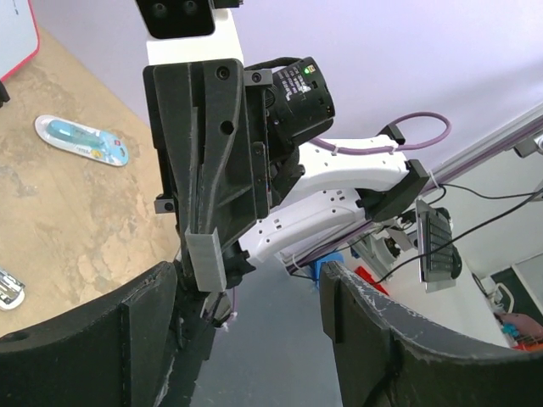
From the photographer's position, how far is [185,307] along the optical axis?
1.984 feet

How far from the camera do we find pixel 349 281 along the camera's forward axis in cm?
11.6

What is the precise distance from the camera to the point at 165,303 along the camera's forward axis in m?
0.128

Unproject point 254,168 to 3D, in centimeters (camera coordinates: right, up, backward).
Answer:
(-1.1, 2.2, -23.3)

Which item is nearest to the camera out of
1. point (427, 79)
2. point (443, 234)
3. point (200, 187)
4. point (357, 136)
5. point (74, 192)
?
point (200, 187)

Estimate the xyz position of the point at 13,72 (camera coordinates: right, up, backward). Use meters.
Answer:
(-0.432, 0.219, -0.606)

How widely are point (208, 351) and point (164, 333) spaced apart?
0.512 metres

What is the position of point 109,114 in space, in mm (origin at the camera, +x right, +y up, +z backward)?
(-331, 183, -743)

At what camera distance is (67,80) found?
697mm

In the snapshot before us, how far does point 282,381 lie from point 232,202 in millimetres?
606

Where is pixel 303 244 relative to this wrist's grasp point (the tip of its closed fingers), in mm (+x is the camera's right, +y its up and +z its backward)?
(90, -80, -797)

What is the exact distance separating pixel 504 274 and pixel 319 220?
3043 millimetres

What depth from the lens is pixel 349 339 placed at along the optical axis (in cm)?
10.6

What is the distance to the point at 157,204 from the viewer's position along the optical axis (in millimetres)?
245

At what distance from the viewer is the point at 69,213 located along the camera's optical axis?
0.545 metres

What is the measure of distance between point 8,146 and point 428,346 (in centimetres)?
62.5

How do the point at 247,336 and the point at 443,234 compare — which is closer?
the point at 247,336

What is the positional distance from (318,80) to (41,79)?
58.5cm

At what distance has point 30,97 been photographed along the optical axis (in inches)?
23.84

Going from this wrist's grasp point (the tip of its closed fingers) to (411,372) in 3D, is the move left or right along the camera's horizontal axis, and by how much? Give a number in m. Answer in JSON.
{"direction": "right", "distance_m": 0.032}

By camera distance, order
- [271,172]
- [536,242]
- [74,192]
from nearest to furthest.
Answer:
[271,172]
[74,192]
[536,242]

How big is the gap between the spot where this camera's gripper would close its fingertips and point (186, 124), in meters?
0.097

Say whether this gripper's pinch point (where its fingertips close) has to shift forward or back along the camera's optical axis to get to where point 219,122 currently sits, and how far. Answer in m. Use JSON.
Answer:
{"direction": "forward", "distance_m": 0.053}

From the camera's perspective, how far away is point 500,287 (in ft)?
9.378

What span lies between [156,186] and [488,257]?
3.068 meters

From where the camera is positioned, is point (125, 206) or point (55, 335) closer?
point (55, 335)

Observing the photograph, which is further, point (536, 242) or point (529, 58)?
point (536, 242)
